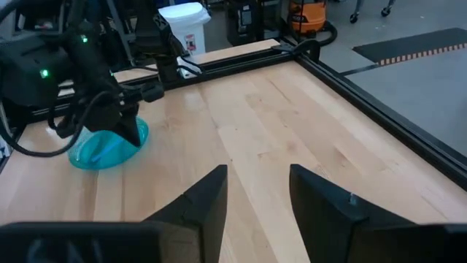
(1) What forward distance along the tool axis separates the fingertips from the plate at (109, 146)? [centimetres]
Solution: 31.5 centimetres
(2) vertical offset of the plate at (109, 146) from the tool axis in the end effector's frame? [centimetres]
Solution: Down: 12.6 centimetres
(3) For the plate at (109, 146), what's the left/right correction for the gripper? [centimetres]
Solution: Left: 24.8 centimetres
